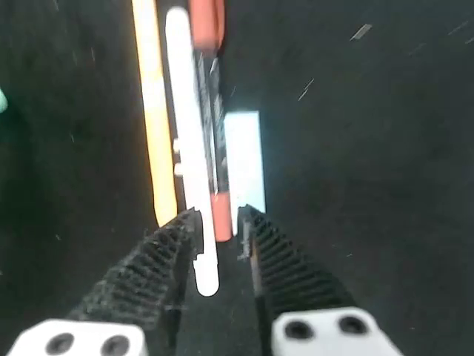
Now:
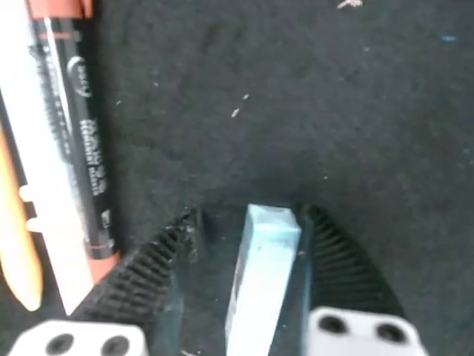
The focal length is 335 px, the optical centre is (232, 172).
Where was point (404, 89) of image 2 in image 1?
[402, 70]
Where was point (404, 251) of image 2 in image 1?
[422, 183]
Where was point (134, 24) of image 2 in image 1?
[244, 40]
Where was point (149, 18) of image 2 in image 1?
[252, 37]
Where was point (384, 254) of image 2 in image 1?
[409, 186]
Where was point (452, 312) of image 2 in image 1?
[466, 233]
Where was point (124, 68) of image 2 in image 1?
[237, 66]
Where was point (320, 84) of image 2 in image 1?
[352, 69]
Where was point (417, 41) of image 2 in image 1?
[404, 43]
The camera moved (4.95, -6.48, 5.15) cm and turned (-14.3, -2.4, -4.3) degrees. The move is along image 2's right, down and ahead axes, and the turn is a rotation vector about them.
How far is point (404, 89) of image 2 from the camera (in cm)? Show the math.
Match in image 1: (402, 70)
Lens distortion: small
Without the rotation = (402, 70) rotated by (14.3, 2.4, 4.3) degrees = (453, -19)
Parallax in y = -19 - 89 = -108 px
Pixels from centre = -19 - 172 = -191 px
Depth = (focal length · move down - pixels from centre · move ahead) / parallax = (335 · (-6.48) - (-191) · 5.15) / (-108) = (-2170.8 - (-983.65)) / (-108) = -1187.15 / (-108) = 11.0 cm
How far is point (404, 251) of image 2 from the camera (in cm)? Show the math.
Match in image 1: (422, 183)
Lens distortion: small
Without the rotation = (422, 183) rotated by (14.3, 2.4, 4.3) degrees = (447, 113)
Parallax in y = 113 - 251 = -138 px
Pixels from centre = 113 - 172 = -59 px
Depth = (focal length · move down - pixels from centre · move ahead) / parallax = (335 · (-6.48) - (-59) · 5.15) / (-138) = (-2170.8 - (-303.85)) / (-138) = -1866.95 / (-138) = 13.5 cm
